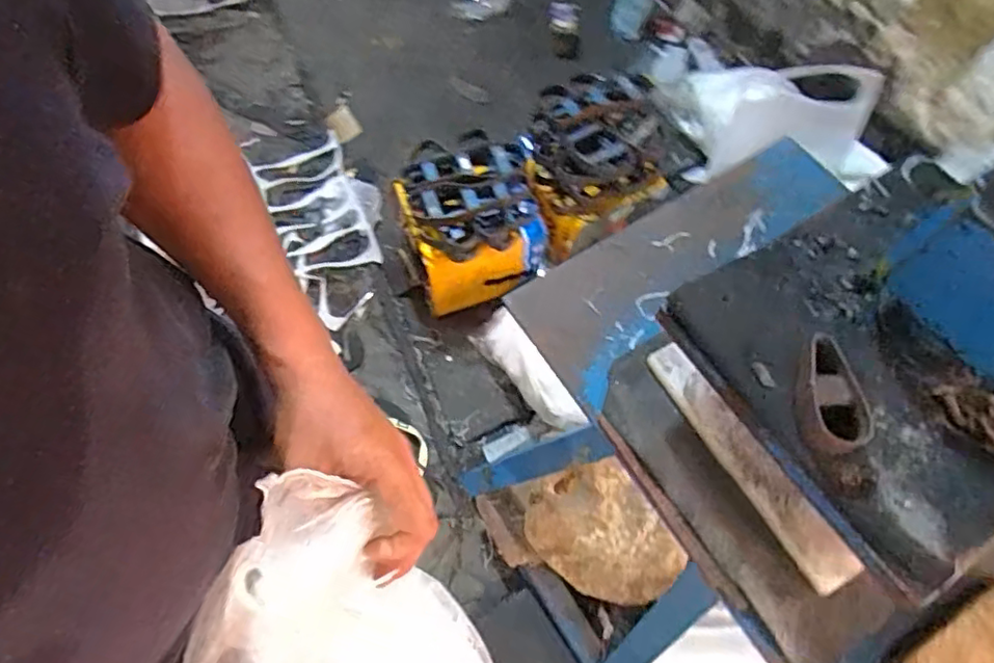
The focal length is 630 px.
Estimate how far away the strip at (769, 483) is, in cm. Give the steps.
Opposite edges: (656, 350), (846, 586)
Real size ≈ 25.9 cm
Size in the image = √((846 - 656)² + (586 - 350)²) = 303 px
Distance from the camera = focal length · real size / size in the image = 630 · 25.9 / 303 = 53.9 cm
